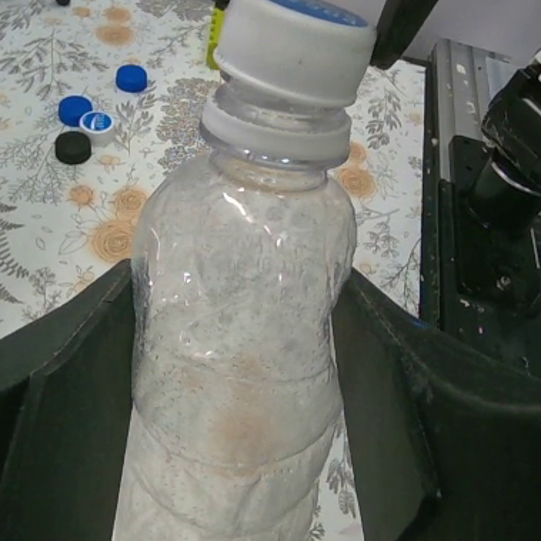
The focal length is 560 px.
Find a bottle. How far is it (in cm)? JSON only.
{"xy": [247, 231], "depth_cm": 11.4}
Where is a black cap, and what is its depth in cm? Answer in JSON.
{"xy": [73, 146], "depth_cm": 46.7}
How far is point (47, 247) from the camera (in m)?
0.411
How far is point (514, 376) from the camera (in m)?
0.077
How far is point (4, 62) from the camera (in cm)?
54.1
